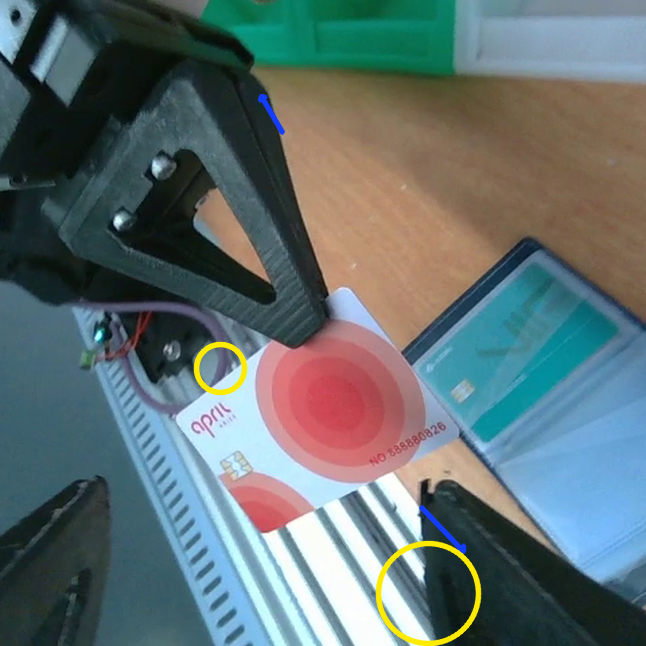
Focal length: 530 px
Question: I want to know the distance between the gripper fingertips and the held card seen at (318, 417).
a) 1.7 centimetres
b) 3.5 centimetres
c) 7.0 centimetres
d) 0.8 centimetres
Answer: c

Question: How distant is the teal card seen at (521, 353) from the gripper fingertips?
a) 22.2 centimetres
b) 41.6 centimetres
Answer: a

